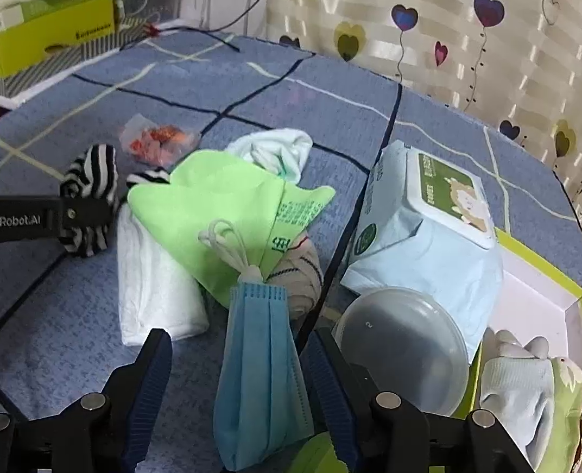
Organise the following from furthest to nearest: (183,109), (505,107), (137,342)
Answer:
(505,107), (183,109), (137,342)

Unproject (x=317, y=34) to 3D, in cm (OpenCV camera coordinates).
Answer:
(6.3, -37.9, 54.8)

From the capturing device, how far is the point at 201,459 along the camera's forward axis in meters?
0.14

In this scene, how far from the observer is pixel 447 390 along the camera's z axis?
0.414 feet

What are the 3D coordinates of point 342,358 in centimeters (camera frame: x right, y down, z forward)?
(1.6, 3.7, 9.6)

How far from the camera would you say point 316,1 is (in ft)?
1.66

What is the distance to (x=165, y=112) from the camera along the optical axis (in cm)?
32.7

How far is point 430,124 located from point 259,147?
324 mm

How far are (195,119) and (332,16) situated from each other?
38.6 centimetres

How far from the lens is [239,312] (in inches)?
5.42

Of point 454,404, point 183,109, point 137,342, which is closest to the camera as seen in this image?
point 454,404

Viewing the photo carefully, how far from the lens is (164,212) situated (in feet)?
0.57

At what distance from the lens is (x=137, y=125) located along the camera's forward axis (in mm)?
272

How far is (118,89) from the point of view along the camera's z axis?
1.152ft

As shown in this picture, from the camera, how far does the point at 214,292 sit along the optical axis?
7.03 inches

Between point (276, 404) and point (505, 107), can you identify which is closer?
point (276, 404)

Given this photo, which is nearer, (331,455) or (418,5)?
(331,455)

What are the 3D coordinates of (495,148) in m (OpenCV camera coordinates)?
(0.334, -0.141, 0.453)

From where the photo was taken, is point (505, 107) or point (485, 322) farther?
point (505, 107)

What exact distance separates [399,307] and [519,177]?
41.5 centimetres

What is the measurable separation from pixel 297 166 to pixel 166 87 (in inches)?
9.84

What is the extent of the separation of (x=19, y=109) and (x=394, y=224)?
446mm

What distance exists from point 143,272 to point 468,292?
0.19 m
